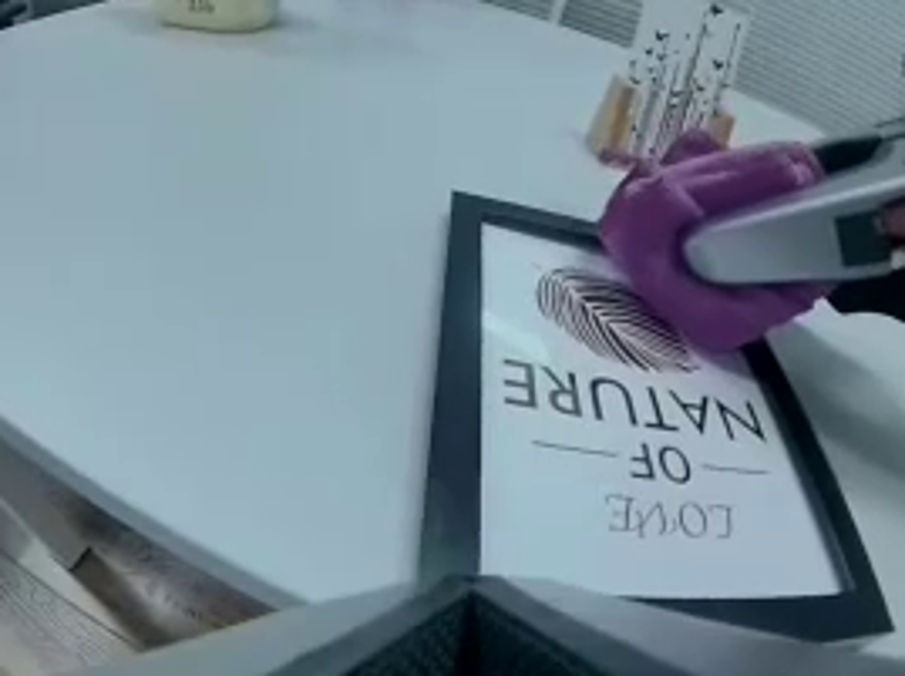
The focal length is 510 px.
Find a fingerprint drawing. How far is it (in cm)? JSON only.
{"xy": [590, 307], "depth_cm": 21.8}
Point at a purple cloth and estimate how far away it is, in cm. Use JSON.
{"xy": [704, 183], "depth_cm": 18.7}
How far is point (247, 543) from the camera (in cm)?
12.0
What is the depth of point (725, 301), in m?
0.19
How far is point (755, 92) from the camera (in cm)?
117.2
